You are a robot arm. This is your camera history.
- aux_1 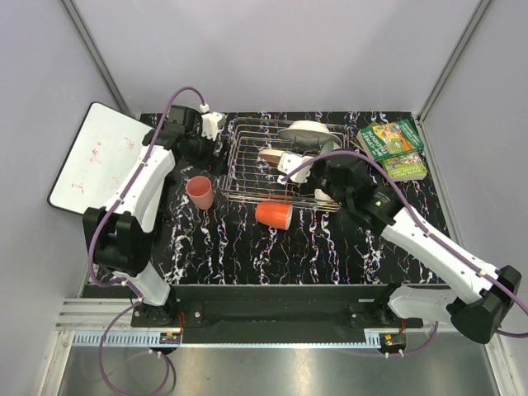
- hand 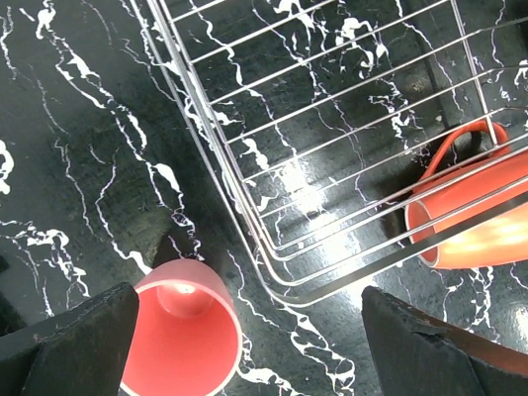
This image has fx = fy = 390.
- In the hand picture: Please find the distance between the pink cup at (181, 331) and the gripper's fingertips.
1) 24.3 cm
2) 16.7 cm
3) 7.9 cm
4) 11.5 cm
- 2
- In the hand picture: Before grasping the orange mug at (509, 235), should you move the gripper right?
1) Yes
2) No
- 1
